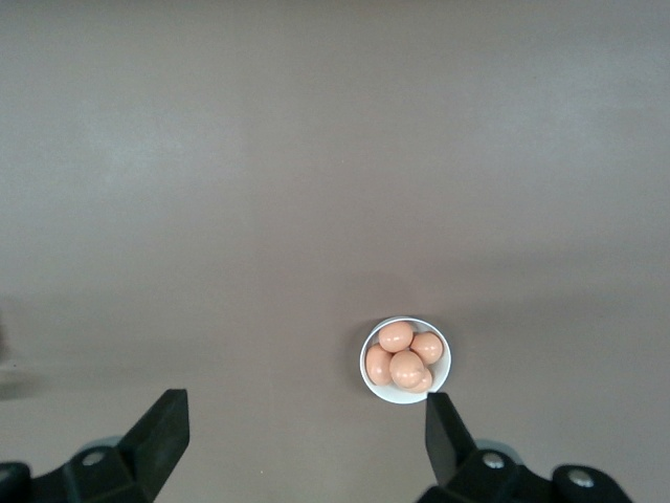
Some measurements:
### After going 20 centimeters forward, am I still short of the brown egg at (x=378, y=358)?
Yes

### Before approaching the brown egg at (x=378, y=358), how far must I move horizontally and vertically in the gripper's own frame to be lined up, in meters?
right: 0.067, then down: 0.120

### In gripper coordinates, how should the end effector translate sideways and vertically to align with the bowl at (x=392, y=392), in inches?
right: 3.4, then down: 6.6

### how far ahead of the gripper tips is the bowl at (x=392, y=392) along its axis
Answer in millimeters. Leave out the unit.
357

